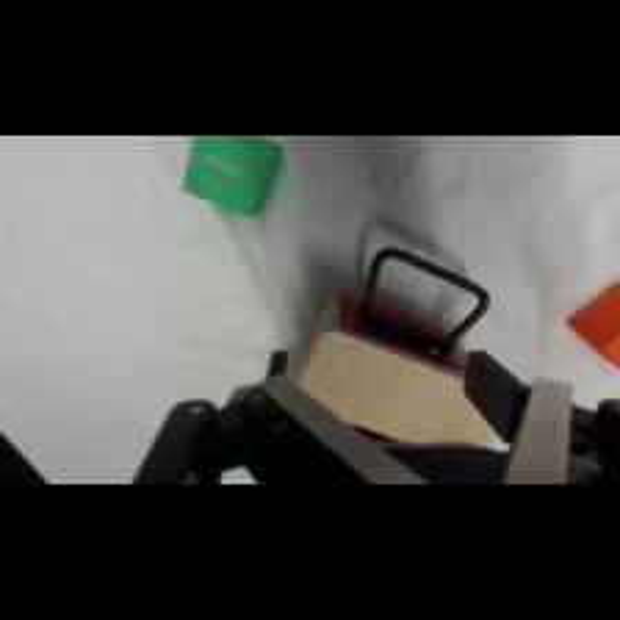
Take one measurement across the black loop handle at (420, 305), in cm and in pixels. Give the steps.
Real size: about 6.6 cm
Opposite edges: (405, 342), (438, 266)
Size in pixels = sqrt((438 - 405)^2 + (342 - 266)^2) = 83 px
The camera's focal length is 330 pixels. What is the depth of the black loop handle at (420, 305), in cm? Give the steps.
Distance = focal length * real size / size in pixels = 330 * 6.6 / 83 = 26.2 cm
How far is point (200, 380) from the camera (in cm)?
37.8
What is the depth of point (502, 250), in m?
0.30
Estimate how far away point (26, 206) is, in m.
0.32
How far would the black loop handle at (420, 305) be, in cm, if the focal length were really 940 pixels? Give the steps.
Distance = focal length * real size / size in pixels = 940 * 6.6 / 83 = 74.7 cm
